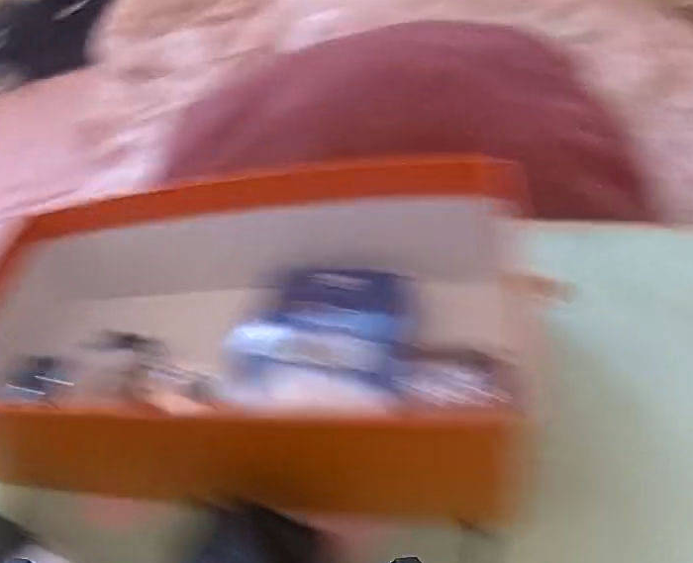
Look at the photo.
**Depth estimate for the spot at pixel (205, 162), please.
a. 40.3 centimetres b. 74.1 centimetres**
a

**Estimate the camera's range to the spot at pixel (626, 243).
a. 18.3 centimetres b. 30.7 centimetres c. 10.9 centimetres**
b

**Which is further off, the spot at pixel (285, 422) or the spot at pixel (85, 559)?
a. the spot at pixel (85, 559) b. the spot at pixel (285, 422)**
a

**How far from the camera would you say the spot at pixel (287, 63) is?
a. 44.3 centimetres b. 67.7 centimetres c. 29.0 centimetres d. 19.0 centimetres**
a

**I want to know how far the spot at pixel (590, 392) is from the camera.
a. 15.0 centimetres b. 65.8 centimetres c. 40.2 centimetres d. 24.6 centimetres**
d

